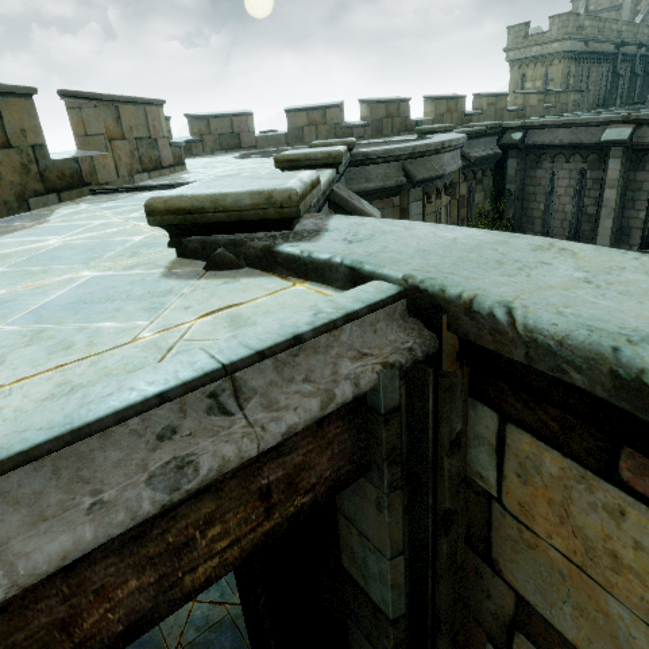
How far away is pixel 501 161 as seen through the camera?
16.5 m

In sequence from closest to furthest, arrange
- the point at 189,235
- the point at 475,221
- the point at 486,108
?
1. the point at 189,235
2. the point at 475,221
3. the point at 486,108

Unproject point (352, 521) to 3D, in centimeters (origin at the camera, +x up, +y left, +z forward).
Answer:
(-86, -13, 200)

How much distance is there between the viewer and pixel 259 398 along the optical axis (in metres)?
1.31

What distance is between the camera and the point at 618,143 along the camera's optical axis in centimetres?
1277

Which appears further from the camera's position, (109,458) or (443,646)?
(443,646)

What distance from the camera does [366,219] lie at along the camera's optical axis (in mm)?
2622

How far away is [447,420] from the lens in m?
1.54

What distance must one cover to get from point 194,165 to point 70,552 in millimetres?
11471

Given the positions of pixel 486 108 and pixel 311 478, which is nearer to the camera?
pixel 311 478

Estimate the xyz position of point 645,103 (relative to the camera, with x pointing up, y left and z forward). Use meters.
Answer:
(12.86, -18.57, 24.03)

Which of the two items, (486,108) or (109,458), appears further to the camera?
(486,108)

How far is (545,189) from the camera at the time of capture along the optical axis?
15.6 m

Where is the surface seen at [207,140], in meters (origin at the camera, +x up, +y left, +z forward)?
(6.92, 4.40, 15.61)

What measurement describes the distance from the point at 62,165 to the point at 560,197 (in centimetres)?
1562

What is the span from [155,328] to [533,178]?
17344mm

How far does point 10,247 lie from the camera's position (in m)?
3.38

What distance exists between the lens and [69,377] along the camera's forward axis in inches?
56.0

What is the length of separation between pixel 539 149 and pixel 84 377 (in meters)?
17.5

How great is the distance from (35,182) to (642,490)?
259 inches

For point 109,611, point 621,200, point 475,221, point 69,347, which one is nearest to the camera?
point 109,611

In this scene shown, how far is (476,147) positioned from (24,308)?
16.1m

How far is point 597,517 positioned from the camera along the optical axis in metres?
1.41
